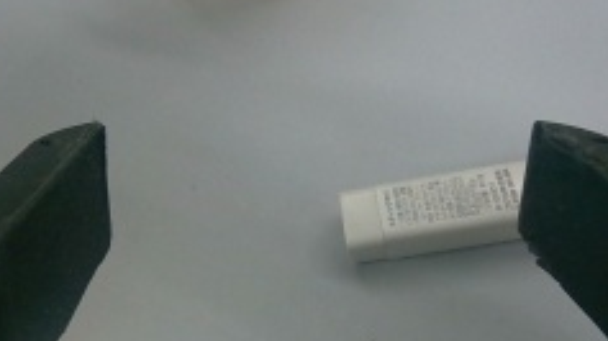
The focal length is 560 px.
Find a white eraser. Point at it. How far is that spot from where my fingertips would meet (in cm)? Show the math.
Where the fingertips would meet: pixel (307, 151), depth: about 11.2 cm
White eraser: pixel (432, 206), depth: about 16.7 cm
Ahead = object depth - fingertip depth = 16.7 - 11.2 = 5.5 cm
Right of the fingertips: about 4.2 cm
Down from the fingertips: about 2.0 cm
Straight-line distance = sqrt(ahead^2 + right^2 + down^2) = sqrt(5.5^2 + 4.2^2 + 2.0^2) = 7.2 cm
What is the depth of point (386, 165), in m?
0.200
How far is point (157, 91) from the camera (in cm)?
24.1
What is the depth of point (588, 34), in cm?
20.6
